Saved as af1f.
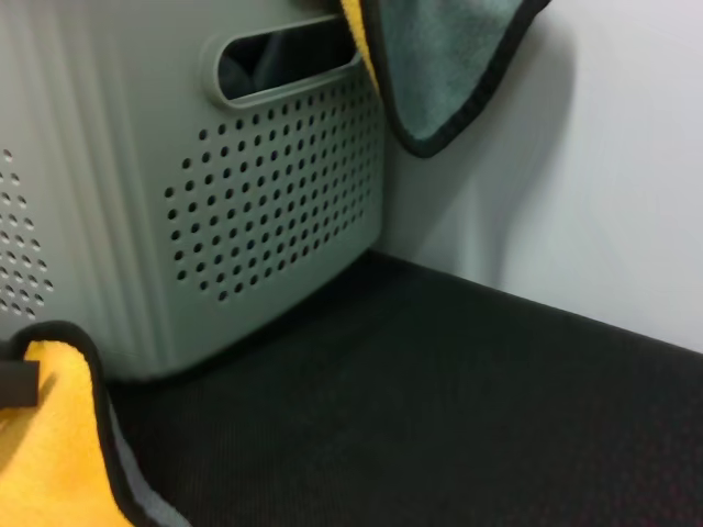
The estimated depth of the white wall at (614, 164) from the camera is 35.8 centimeters.
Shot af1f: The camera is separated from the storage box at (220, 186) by 30.7 centimeters.
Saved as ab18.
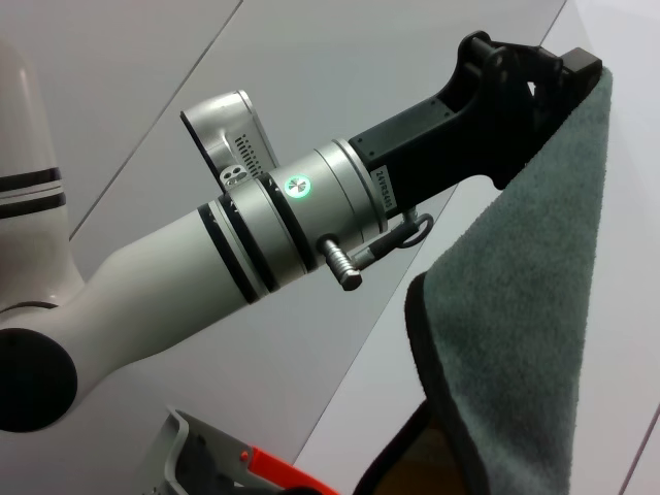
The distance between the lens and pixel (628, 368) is 61.5 centimeters.
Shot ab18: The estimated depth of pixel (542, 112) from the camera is 35.0 centimeters.
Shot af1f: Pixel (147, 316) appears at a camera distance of 30.5 centimeters.
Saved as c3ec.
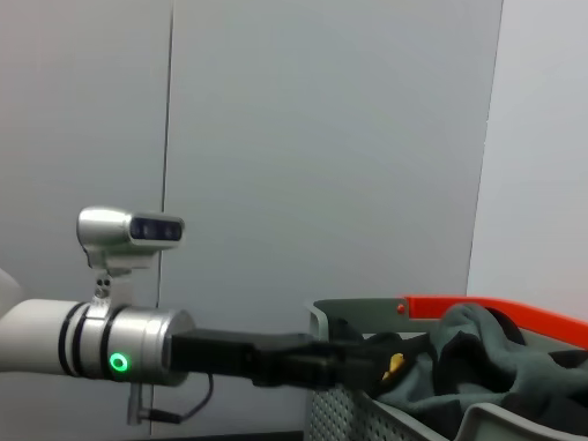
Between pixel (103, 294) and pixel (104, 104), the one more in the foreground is pixel (103, 294).
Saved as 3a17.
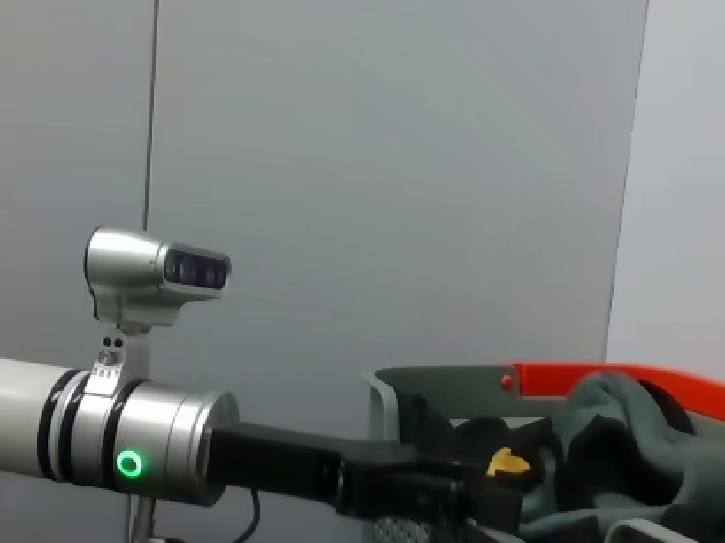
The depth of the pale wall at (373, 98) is 82.3 centimeters.
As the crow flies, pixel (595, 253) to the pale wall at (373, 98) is 24.0 centimeters.
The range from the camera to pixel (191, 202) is 78.3 centimeters.
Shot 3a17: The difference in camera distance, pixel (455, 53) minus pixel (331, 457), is 35.9 centimeters.
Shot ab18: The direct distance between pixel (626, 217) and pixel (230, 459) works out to 50.5 centimeters.
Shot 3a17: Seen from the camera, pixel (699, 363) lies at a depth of 81.9 centimeters.
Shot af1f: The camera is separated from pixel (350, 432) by 29.8 centimeters.
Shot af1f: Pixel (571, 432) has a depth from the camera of 29.4 centimeters.
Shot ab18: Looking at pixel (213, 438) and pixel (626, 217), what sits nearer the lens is pixel (213, 438).
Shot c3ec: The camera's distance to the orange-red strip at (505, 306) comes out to 77.1 centimeters.
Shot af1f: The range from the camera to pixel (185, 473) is 27.7 centimeters.
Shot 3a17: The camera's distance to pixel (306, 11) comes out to 79.5 centimeters.
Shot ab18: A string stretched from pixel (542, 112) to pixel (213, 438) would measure 43.9 centimeters.
